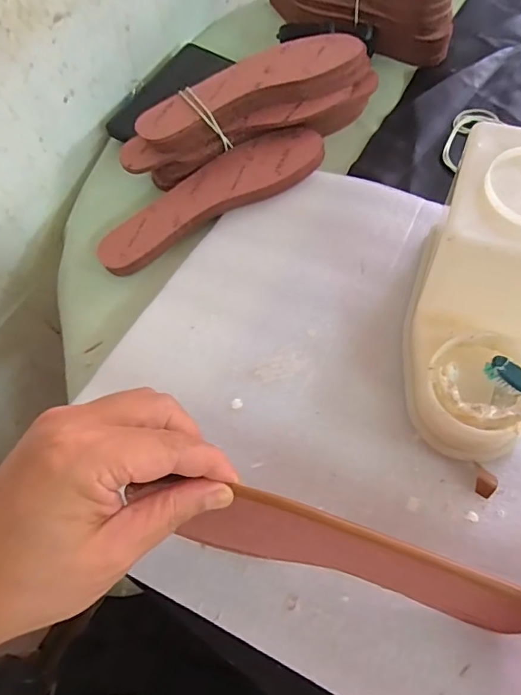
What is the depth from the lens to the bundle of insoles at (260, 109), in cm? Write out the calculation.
Edge pixels: (121, 152), (369, 64)
Real size across the view ≈ 26.3 cm
Size in the image = sqrt((369 - 121)^2 + (152 - 64)^2) = 263 px
Focal length ≈ 470 px
Distance = focal length * real size / size in the image = 470 * 26.3 / 263 = 47.0 cm
